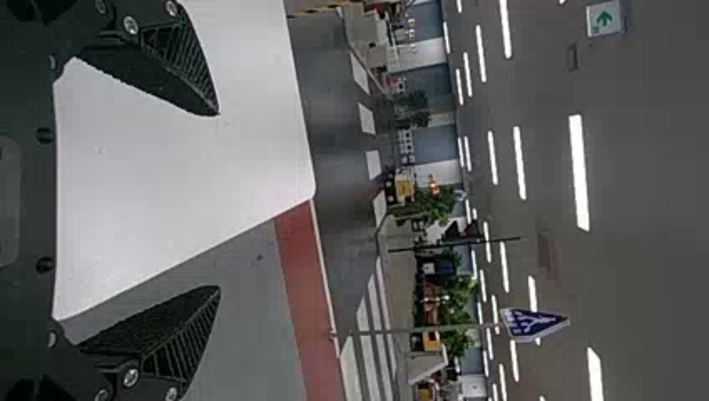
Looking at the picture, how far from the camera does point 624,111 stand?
291.9 cm

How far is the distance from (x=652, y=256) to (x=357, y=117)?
181.35 inches

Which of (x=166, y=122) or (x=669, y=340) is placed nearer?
(x=166, y=122)

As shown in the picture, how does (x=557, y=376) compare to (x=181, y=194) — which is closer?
(x=181, y=194)

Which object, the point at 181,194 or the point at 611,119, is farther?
the point at 611,119

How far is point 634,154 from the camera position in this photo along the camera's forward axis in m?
2.882

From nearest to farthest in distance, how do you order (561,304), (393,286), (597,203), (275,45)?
(275,45) → (597,203) → (561,304) → (393,286)

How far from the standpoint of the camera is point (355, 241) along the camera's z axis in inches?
193.72

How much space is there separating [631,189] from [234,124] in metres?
3.480

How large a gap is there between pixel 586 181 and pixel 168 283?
3.969 metres

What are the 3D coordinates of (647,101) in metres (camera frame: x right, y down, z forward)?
(2.097, -0.714, 2.617)

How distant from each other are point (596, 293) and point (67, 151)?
474.7 centimetres

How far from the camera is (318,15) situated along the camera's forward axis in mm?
4577

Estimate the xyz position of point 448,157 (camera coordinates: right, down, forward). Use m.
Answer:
(3.147, -1.454, 12.839)

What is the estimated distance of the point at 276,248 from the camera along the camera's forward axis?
2.530 metres

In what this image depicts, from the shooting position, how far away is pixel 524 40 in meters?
5.181

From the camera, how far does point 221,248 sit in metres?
1.875

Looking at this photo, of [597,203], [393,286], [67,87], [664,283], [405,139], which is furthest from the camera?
[405,139]

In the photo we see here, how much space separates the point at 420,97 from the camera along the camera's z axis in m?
12.690

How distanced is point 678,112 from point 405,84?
1086.0 cm

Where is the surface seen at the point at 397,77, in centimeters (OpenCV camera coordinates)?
(129.5, -422.9, 1262.9)

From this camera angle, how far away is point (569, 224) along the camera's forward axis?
443.8 centimetres

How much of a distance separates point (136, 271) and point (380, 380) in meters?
5.429
